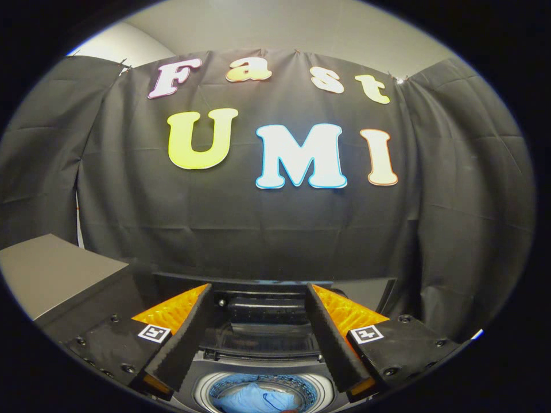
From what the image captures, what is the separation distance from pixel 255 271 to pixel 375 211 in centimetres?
57.2

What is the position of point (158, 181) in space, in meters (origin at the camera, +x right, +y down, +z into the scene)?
(-0.492, -0.127, 0.678)

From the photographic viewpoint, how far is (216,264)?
72.0 centimetres

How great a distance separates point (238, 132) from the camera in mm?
715

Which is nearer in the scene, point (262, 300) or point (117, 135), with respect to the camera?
point (262, 300)

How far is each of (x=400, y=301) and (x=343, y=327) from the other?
1004 mm

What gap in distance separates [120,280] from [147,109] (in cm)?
89.2

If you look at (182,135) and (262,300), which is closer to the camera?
(262,300)

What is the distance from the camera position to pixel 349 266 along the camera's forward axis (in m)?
0.715

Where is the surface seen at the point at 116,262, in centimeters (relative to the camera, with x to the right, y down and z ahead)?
(-25.7, 10.2, 21.1)

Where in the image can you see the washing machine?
[260,367]

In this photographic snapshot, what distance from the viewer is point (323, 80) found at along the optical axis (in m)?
0.710

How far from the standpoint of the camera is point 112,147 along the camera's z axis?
57.6 cm

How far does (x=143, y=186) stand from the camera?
0.656 meters

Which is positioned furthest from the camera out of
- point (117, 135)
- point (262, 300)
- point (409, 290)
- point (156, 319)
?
point (409, 290)

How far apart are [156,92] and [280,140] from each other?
0.727m

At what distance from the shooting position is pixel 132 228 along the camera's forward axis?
647 millimetres

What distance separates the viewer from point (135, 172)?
0.638 metres
